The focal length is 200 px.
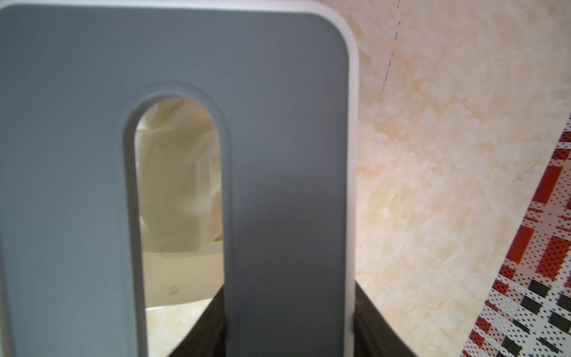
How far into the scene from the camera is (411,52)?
0.232m

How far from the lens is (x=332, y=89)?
0.216ft

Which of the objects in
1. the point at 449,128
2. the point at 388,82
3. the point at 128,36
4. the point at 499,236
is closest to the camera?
the point at 128,36

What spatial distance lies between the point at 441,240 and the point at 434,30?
10.40 inches

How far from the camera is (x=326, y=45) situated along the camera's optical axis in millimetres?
65

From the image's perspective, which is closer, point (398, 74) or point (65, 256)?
point (65, 256)

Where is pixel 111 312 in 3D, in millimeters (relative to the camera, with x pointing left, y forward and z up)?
(61, 69, -44)

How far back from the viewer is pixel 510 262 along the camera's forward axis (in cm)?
36.5

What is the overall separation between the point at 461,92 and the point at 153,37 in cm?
33.9

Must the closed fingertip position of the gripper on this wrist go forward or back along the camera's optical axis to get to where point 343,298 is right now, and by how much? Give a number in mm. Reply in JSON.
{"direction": "back", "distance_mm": 25}

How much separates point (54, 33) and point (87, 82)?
16 millimetres

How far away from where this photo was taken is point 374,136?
0.239 meters

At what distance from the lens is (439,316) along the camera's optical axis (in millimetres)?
330

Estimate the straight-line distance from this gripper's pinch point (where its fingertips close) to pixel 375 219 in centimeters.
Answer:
20.2

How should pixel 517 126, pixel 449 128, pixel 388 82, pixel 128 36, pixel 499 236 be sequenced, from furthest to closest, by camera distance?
pixel 499 236
pixel 517 126
pixel 449 128
pixel 388 82
pixel 128 36

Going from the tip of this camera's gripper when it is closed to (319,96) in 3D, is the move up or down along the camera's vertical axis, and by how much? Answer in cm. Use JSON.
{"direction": "up", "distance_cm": 7.5}

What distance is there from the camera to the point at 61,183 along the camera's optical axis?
0.065 meters

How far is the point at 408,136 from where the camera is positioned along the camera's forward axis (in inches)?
9.87

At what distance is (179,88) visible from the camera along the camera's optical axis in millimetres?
64

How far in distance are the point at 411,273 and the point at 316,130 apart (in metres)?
0.323

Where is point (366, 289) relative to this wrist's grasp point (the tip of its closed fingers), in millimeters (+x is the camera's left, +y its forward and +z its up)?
(-111, 184, -97)

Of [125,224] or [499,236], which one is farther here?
[499,236]

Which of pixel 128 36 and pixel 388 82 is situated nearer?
pixel 128 36

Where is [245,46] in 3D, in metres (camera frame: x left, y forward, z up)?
(0.013, 0.064, 0.038)

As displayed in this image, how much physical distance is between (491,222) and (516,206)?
58 millimetres

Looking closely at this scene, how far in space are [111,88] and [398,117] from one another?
265 millimetres

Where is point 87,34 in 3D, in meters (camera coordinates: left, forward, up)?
(0.063, 0.063, 0.041)
